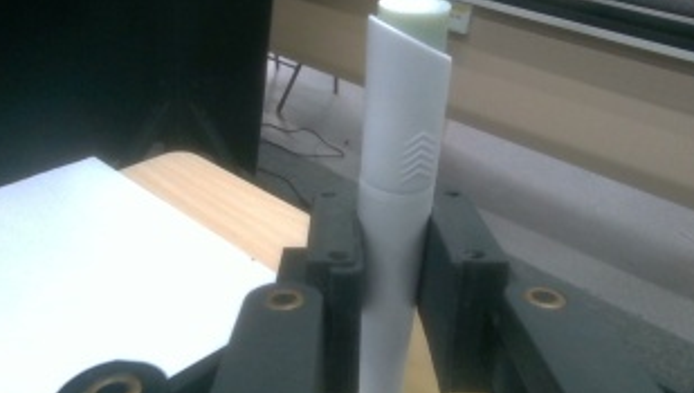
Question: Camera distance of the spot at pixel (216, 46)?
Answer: about 1.21 m

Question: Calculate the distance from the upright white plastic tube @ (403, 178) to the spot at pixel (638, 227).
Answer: about 2.09 m

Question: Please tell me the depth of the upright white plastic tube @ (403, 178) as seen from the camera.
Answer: about 0.08 m

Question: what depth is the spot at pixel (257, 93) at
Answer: about 1.22 m

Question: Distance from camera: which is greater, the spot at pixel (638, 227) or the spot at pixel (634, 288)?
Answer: the spot at pixel (638, 227)

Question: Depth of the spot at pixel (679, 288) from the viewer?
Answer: about 1.57 m

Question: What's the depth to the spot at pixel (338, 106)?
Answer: about 2.36 m

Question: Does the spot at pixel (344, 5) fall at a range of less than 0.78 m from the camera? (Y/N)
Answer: N

